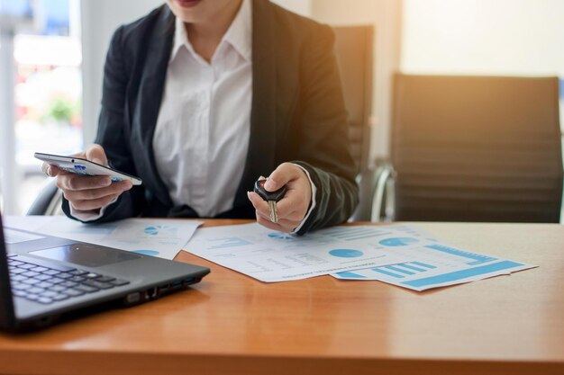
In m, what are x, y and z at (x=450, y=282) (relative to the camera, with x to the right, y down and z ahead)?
(0.21, 0.12, 0.71)

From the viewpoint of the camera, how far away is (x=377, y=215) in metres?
1.71

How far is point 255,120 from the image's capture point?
120cm

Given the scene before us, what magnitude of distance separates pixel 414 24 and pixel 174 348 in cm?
299

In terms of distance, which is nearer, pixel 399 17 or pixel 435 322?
pixel 435 322

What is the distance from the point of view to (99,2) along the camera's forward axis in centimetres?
247

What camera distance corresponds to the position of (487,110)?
1.76m

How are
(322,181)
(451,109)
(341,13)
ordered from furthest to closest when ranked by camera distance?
(341,13), (451,109), (322,181)

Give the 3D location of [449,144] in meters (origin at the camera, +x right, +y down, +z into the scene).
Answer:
(0.52, -0.13, 1.77)

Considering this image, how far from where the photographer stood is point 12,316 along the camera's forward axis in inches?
19.4

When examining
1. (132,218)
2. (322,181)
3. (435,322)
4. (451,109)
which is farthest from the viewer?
(451,109)

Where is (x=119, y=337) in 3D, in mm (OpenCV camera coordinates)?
(-145, 134, 510)

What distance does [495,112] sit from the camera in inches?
69.2

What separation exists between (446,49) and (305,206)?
8.39 feet

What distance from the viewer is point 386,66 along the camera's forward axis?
10.5ft

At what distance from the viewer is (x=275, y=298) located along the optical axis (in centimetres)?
64

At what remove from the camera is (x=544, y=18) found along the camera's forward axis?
3043 millimetres

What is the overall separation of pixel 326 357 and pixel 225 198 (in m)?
0.82

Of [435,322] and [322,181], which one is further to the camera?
[322,181]

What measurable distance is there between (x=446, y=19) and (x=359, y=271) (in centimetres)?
270

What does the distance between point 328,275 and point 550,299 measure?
0.26 m

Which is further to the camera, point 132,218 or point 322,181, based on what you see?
point 132,218

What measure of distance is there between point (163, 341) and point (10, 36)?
2.24 metres
